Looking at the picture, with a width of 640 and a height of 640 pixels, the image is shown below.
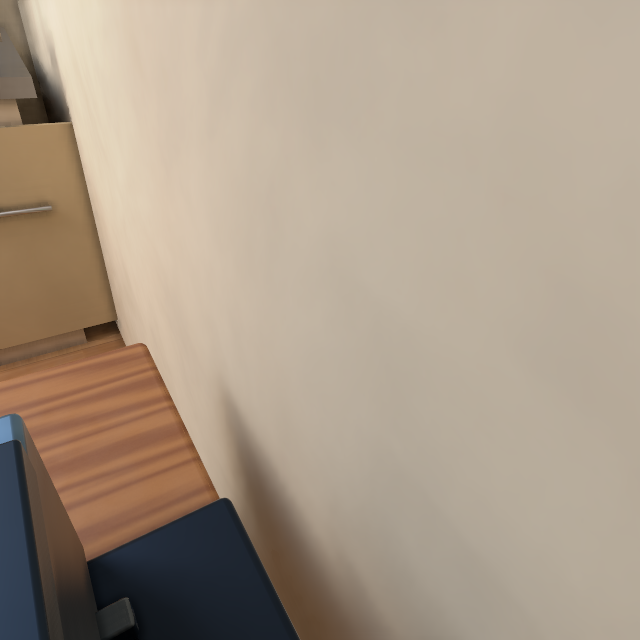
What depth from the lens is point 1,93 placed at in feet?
3.829

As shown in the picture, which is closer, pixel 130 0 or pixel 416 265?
pixel 416 265

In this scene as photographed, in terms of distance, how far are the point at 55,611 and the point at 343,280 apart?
0.215 metres

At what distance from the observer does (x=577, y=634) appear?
0.673ft

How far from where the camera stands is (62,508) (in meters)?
0.289

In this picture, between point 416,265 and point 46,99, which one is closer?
point 416,265

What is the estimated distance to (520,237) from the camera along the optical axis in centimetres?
17.6

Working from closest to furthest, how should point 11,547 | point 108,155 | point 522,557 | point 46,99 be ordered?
point 11,547 < point 522,557 < point 108,155 < point 46,99

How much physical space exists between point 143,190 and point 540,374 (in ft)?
2.285

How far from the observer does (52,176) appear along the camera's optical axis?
1.337 meters

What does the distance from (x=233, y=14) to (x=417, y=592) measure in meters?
0.424

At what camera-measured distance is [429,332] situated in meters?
0.235

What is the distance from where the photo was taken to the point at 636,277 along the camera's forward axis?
0.144 m

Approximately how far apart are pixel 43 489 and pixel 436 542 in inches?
8.91

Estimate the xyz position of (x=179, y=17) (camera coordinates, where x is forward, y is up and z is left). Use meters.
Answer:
(0.408, 0.269, 0.125)

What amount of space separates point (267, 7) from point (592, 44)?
8.47 inches

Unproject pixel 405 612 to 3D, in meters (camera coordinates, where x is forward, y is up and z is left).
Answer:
(0.344, -0.219, -0.064)

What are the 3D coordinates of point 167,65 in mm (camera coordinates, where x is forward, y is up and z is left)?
(470, 261, 156)

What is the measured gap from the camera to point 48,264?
147.0 cm

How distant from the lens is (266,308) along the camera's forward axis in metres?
0.418

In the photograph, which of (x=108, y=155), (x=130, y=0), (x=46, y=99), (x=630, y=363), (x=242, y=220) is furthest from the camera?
(x=46, y=99)

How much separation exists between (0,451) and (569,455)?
0.821ft

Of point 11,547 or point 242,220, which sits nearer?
point 11,547
